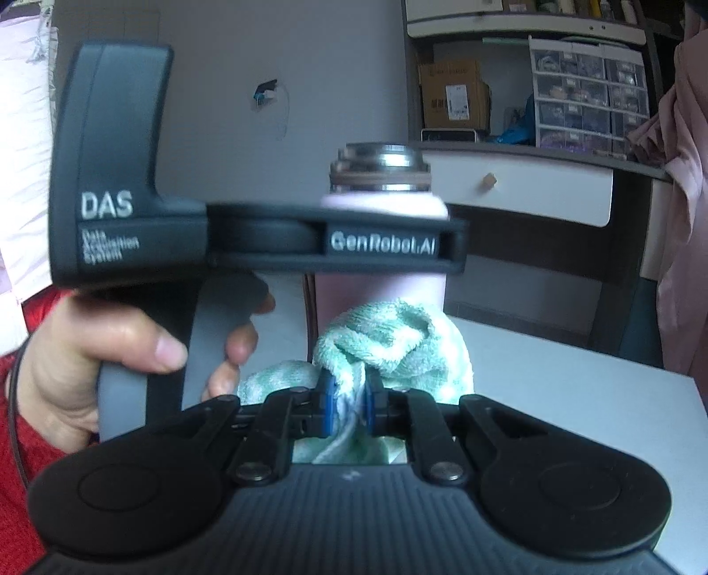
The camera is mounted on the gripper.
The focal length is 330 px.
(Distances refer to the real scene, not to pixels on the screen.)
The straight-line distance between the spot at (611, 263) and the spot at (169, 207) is 127 centimetres.
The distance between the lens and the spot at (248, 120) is 204 centimetres.
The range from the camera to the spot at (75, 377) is 9 centimetres.
